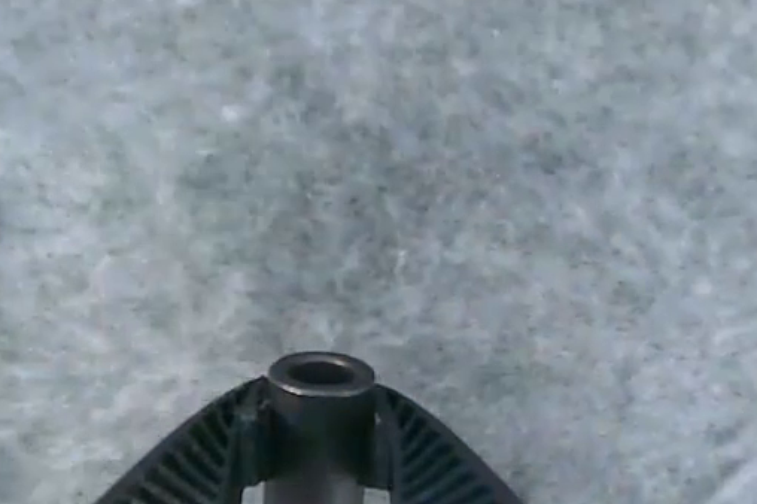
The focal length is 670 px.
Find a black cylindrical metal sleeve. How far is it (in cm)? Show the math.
Location: (318, 391)
Endpoints: (272, 460), (367, 463)
Span in the image = √((367 - 272)² + (463 - 460)²) = 95 px
True span ≈ 1.7 cm
Depth = focal length · true span / span in the image = 670 · 1.7 / 95 = 12.0 cm
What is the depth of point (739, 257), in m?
0.139
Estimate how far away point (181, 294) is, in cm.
13.7
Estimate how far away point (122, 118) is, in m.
0.133
